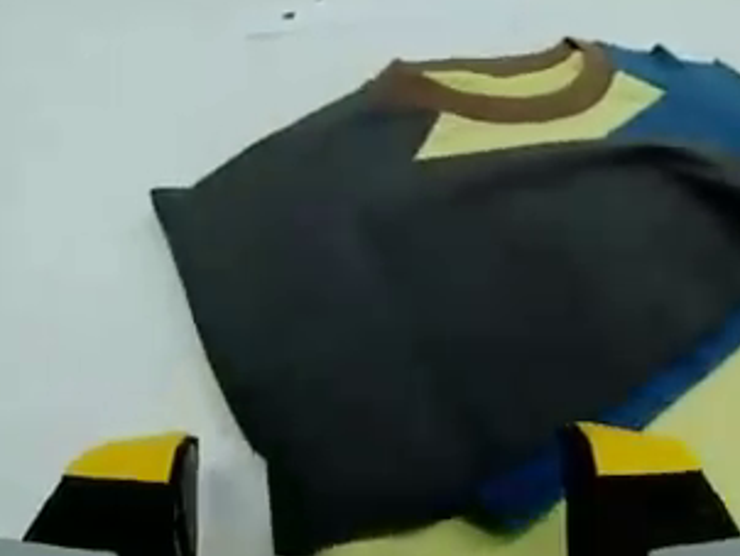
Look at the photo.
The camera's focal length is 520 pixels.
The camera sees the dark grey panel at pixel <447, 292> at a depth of 166mm.
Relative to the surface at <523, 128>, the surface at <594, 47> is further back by 53mm.
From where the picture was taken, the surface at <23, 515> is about 122mm away.
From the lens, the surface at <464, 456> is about 132mm away.
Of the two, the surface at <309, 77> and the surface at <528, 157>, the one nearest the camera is the surface at <528, 157>.
